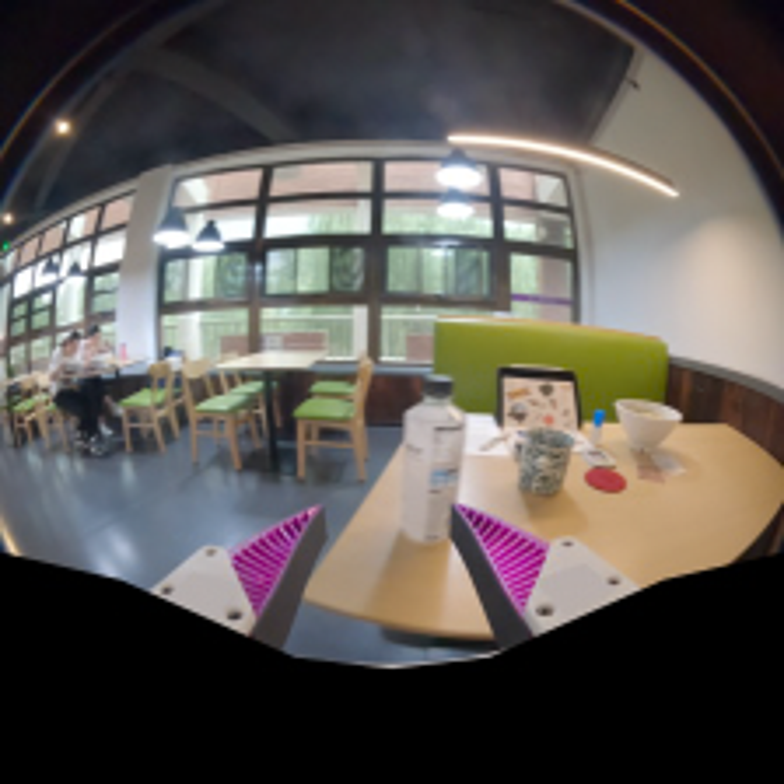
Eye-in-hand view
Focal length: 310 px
1. If the white cup tows the pale bottle at (432,467) behind it, which way is the pair heading in the image, left or right?
Right.
2. If a cursor that belongs on the white cup sat on the pale bottle at (432,467) instead, which way would it be off, right or left?
Left.
3. If the camera focused exactly on the pale bottle at (432,467), would the white cup be blurred because it lies in front of the focus or behind the focus?
Behind the focus.
4. With a depth crop keeping only points farther than some threshold, which of the pale bottle at (432,467) or the white cup could be kept while the other is removed?
The white cup.
